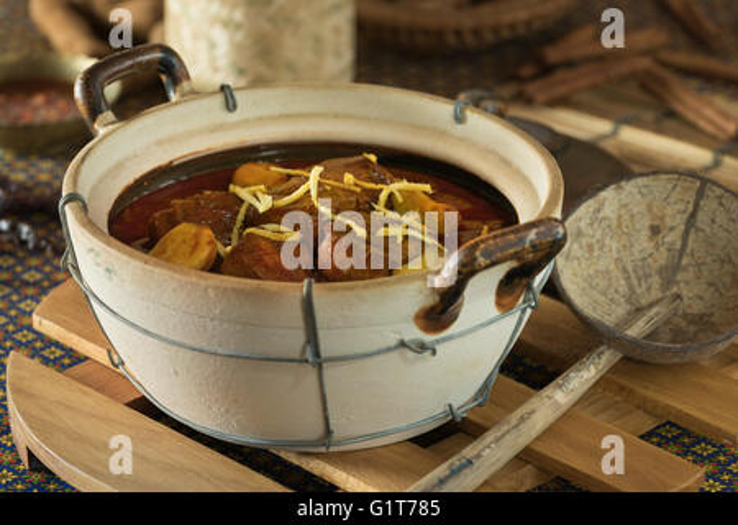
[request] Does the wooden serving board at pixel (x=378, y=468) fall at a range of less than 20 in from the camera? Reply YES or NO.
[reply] NO
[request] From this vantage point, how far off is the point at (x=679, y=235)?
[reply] 71.8 cm
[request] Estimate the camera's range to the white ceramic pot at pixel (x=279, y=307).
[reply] 55.2 cm
